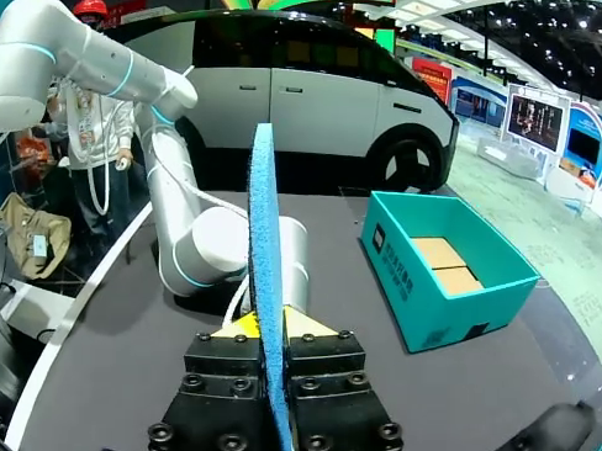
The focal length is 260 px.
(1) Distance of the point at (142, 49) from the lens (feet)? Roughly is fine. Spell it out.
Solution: Six feet.
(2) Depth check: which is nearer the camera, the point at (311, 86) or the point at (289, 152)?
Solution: The point at (311, 86).
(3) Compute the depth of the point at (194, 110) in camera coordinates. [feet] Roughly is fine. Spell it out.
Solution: Seven feet.
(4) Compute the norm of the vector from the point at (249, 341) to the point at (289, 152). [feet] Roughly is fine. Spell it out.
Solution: Eight feet.
